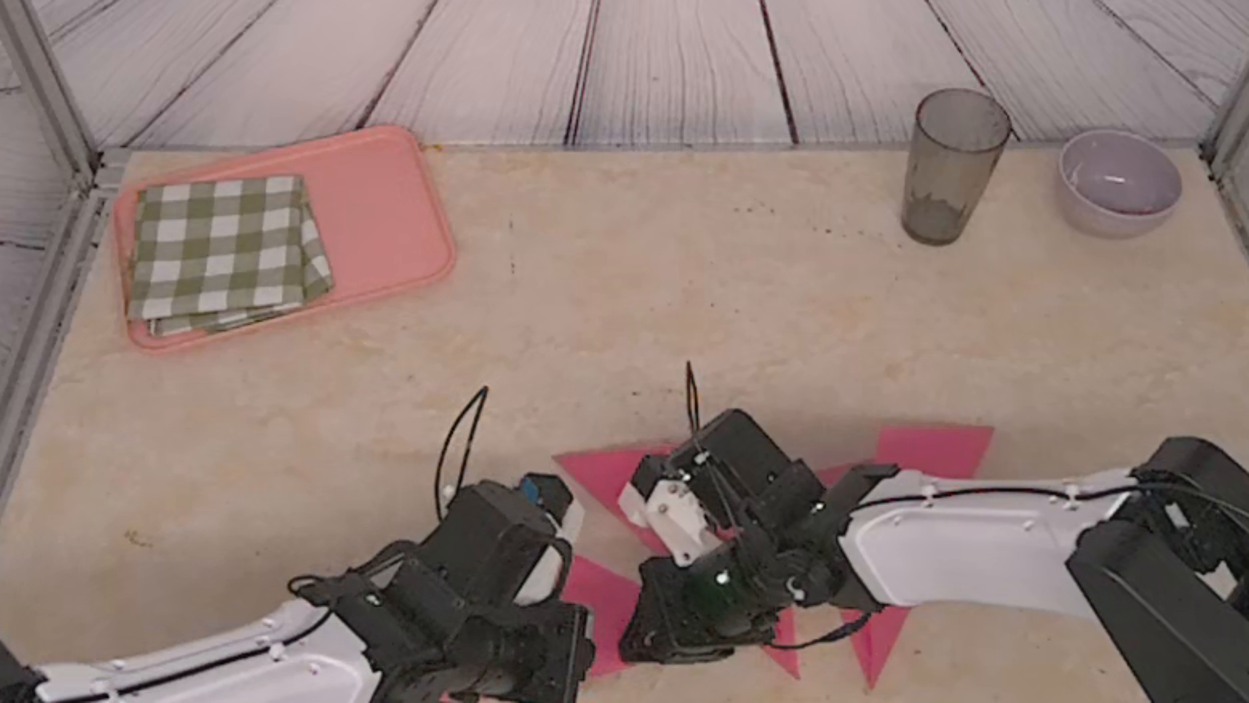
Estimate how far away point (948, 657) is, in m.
0.892
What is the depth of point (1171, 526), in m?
0.554
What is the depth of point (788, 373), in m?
1.071
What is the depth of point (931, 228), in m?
1.151
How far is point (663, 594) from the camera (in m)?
0.816
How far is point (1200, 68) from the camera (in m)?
1.204
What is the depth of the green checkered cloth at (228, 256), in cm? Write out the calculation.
Actual size ≈ 18.2 cm
Edge pixels: (130, 266), (325, 247)
Apparent size = √((325 - 130)² + (266 - 247)²) = 196 px
Focal length ≈ 1210 px
Distance from the camera = focal length × actual size / apparent size = 1210 × 18.2 / 196 = 112.4 cm
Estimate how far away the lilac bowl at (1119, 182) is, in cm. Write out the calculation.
Actual size ≈ 11.8 cm
Edge pixels: (1056, 182), (1182, 182)
Apparent size = 1182 - 1056 = 126 px
Distance from the camera = focal length × actual size / apparent size = 1210 × 11.8 / 126 = 113.3 cm
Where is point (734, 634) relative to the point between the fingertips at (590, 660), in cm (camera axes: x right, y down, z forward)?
9.7, -3.6, -5.4
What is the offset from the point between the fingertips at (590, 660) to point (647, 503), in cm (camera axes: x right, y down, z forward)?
4.2, -11.0, 1.1
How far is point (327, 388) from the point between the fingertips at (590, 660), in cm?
34.1
